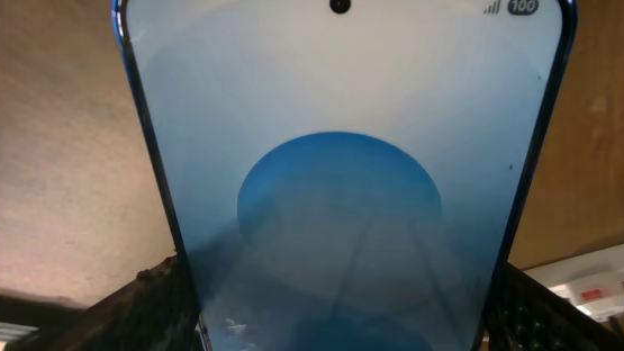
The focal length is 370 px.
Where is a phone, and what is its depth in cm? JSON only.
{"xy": [345, 86], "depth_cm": 6.4}
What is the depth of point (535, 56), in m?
0.061
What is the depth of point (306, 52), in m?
0.062
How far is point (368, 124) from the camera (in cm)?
6.7
